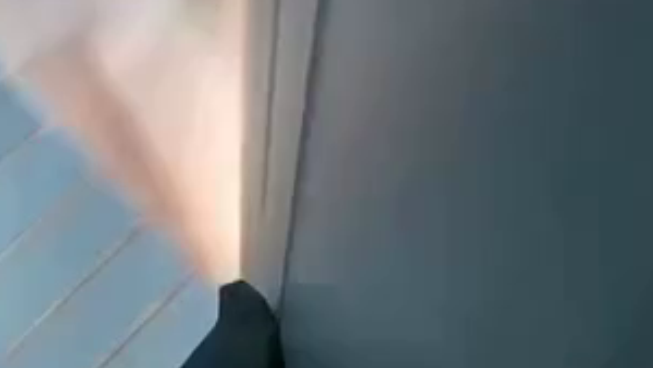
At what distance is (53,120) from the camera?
315 mm

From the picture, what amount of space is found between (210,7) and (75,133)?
0.331 feet

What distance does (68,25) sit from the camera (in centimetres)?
33.1

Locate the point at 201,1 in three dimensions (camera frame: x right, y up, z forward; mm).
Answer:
(-66, 95, 364)

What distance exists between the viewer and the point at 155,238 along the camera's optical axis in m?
0.320

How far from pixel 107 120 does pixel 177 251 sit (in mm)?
71

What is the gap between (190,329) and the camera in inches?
12.40

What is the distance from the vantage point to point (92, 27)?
0.336 metres

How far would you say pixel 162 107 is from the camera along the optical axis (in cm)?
33.9

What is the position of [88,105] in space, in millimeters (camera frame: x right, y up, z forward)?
(-114, 38, 324)

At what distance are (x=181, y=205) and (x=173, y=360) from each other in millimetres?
72

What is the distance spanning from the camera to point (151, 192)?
325mm

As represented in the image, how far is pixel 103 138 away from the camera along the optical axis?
1.058 ft

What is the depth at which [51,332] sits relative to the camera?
0.289 m

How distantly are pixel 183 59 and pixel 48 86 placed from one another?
0.069 m

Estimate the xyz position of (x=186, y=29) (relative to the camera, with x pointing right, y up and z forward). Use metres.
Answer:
(-0.073, 0.079, 0.357)
